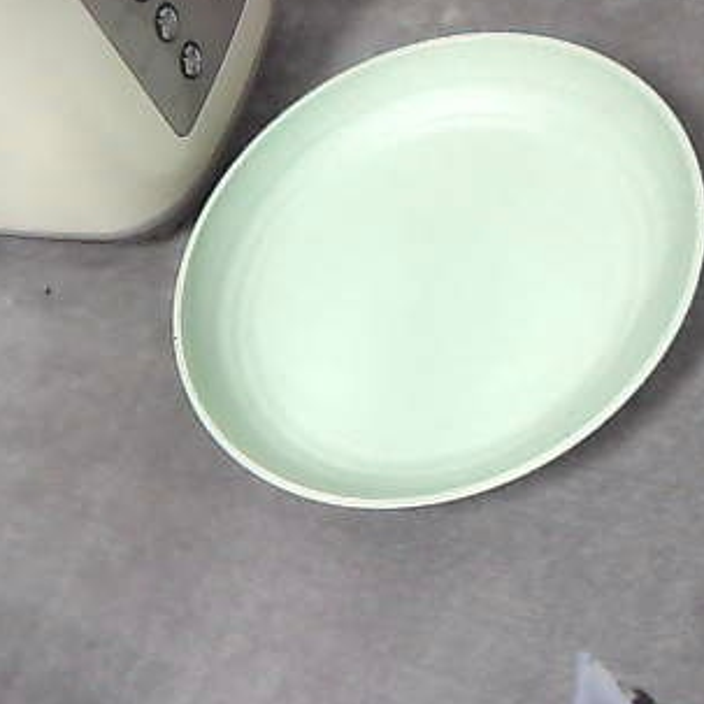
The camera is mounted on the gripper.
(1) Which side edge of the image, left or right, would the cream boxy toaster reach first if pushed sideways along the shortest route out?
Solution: left
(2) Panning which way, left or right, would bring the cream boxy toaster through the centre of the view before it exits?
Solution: left
